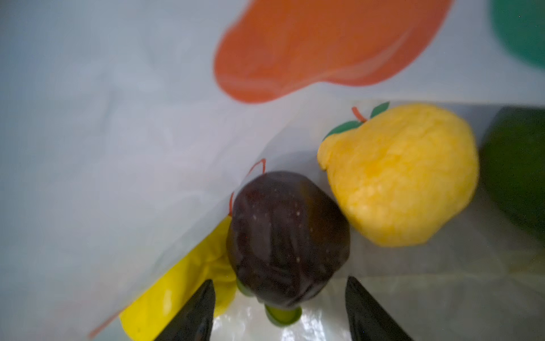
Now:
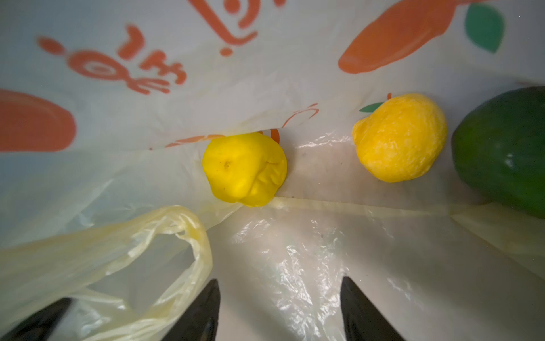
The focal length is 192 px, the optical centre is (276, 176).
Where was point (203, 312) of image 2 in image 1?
on the gripper
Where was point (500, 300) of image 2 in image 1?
out of view
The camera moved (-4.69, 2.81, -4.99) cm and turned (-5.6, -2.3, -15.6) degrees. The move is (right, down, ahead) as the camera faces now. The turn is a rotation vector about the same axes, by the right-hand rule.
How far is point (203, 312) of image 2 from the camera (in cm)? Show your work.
In image 1: it moves with the camera, so can't triangulate
Depth ≈ 7.3 cm
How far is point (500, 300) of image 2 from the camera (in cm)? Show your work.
In image 1: out of view, so can't triangulate
Depth ≈ 12.1 cm
